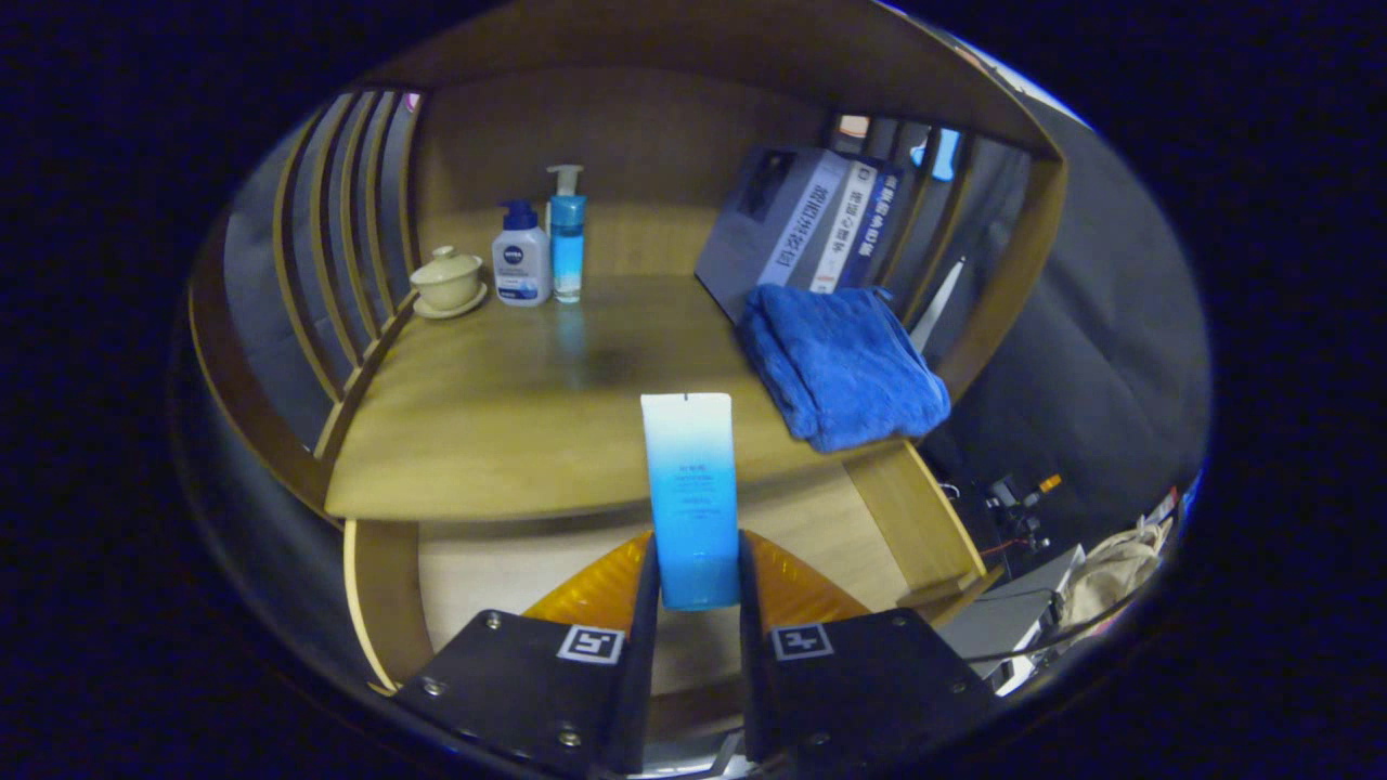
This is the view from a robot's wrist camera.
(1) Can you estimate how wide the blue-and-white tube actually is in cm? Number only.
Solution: 3.2
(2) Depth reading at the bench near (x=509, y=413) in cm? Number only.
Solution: 24.0
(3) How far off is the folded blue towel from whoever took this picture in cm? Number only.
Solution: 26.1
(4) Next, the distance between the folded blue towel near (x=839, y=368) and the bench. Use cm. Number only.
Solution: 25.6
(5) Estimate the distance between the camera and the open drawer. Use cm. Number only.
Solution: 25.9
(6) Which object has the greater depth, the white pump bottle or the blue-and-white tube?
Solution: white pump bottle
